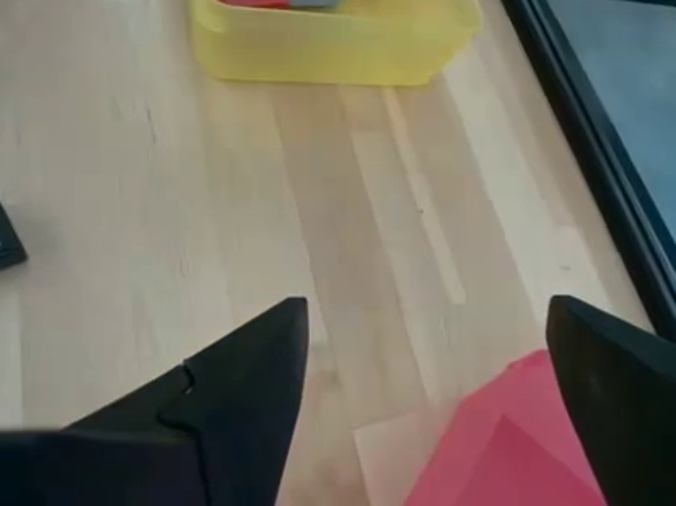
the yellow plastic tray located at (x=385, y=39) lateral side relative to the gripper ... Left.
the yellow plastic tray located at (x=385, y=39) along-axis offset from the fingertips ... 25.9 cm.
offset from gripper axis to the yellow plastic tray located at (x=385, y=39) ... 1.1 cm left / 5.1 cm up.
